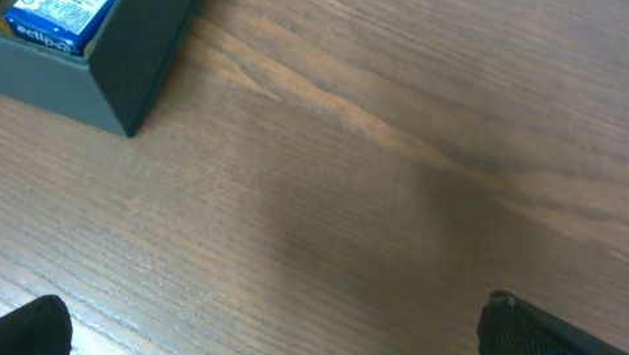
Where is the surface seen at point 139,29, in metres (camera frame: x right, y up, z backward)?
(-0.087, 0.073, -0.201)

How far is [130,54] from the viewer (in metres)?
0.199

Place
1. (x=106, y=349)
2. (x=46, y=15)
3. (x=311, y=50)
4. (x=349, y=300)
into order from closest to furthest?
1. (x=46, y=15)
2. (x=106, y=349)
3. (x=349, y=300)
4. (x=311, y=50)

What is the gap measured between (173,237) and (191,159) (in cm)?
4.6

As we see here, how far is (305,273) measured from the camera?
0.232m

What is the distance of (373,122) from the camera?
0.267 m

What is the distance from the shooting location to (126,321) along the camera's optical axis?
0.678 feet

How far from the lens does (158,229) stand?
223mm

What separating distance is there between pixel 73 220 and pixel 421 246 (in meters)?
0.193

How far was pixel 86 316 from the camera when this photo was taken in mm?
204

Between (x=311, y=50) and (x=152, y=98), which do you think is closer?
(x=152, y=98)

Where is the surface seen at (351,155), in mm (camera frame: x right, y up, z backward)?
(21, 13, -257)

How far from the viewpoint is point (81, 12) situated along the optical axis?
0.184 meters

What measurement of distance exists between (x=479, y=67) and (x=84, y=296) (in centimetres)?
27.8

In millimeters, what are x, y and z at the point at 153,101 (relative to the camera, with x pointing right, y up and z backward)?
(-96, 45, -243)

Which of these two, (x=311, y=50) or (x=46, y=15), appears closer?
(x=46, y=15)

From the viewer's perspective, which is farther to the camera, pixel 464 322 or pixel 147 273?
pixel 464 322

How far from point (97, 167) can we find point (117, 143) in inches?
0.68

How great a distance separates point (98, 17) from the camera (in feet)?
0.612

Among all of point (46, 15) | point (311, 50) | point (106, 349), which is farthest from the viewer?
point (311, 50)

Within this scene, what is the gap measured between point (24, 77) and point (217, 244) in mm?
129

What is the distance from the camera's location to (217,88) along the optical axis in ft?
0.832

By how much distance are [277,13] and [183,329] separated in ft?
0.661
